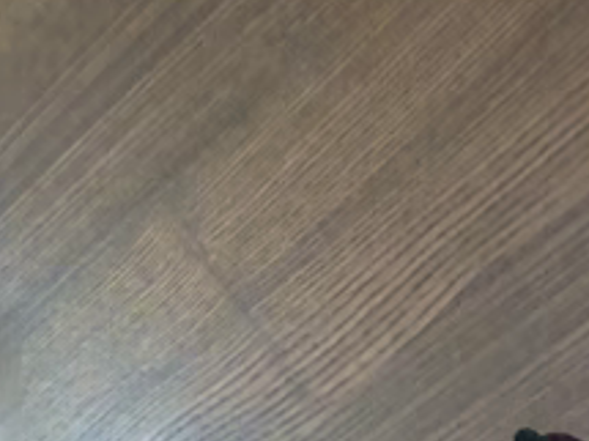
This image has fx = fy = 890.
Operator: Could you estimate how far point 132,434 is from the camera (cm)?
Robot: From the lens, point 132,434 is about 35.5 centimeters away.
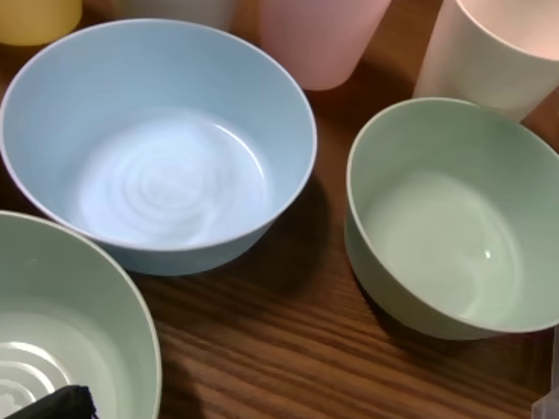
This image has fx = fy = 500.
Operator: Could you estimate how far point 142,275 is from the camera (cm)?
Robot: From the lens, point 142,275 is about 21.5 centimeters away.
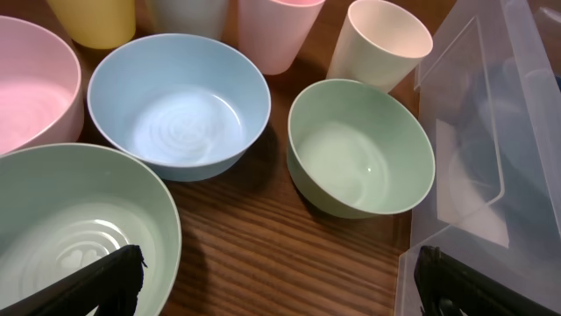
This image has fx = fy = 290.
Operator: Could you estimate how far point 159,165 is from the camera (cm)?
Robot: From the lens, point 159,165 is about 17.2 centimeters away.
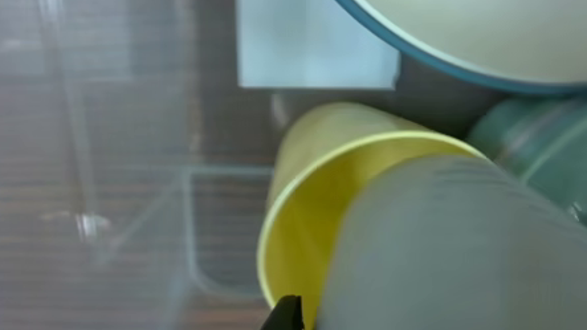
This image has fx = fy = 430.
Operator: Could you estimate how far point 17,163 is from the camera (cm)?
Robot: From the lens, point 17,163 is about 21.3 centimeters away.
